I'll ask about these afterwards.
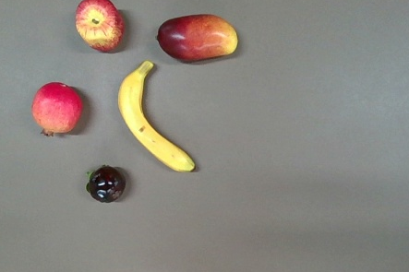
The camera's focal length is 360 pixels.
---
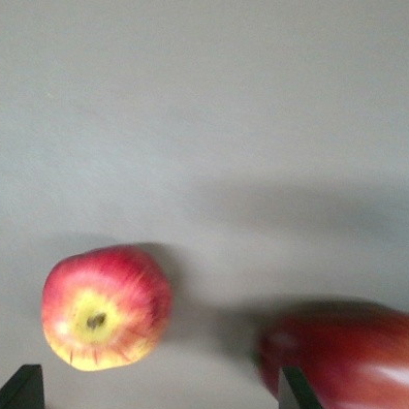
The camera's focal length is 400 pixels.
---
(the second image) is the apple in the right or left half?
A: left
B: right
A
